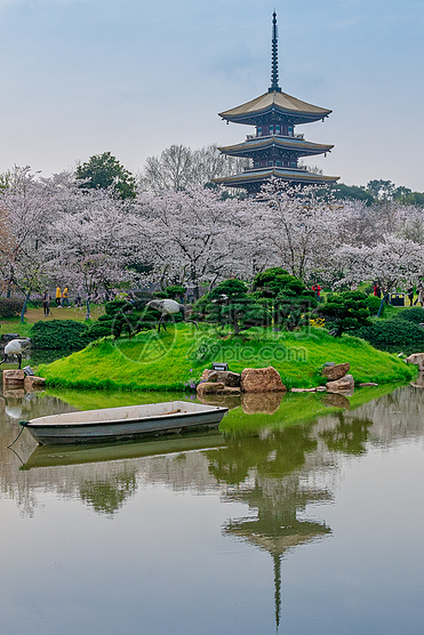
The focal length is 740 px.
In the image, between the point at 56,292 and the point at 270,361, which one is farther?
the point at 56,292

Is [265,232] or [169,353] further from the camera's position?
[265,232]

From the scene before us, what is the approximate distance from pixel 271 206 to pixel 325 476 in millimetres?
32503

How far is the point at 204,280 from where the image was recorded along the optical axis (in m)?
37.9

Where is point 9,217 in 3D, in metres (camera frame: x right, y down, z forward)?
(-10.69, -5.28, 39.02)

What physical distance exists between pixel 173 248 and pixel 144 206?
3.70 meters

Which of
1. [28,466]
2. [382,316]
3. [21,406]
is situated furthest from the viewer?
[382,316]

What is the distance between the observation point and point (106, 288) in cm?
3880

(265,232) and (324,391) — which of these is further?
(265,232)

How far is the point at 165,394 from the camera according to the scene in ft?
59.8

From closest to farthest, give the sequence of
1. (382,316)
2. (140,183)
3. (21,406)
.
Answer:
(21,406) < (382,316) < (140,183)

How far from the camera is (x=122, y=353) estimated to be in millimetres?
20432

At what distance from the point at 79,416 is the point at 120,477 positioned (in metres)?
2.43

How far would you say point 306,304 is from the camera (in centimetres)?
2247

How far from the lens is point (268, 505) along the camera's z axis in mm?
9272

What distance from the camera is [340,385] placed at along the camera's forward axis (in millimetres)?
19384

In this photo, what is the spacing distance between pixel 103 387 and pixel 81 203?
26519 mm

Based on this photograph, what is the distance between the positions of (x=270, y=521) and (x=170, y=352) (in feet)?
38.7

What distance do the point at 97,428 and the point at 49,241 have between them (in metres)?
29.9

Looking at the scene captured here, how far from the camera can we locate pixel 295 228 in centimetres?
3917

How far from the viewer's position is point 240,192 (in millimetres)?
76323

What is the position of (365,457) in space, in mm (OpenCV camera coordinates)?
(2506, 2291, 12020)

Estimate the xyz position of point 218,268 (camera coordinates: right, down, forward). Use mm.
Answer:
(345, -2447, 37178)
